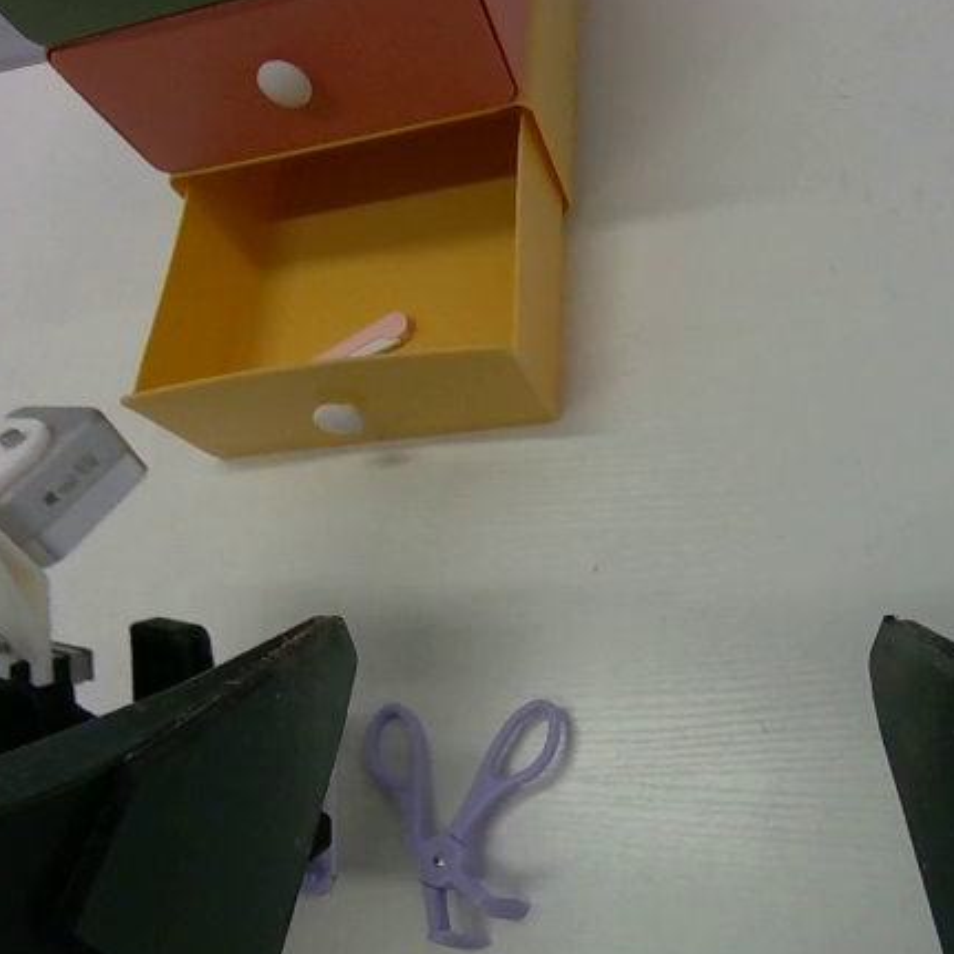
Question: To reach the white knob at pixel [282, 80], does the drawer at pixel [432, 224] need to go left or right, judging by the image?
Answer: Left

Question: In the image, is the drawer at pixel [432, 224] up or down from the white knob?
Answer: Down

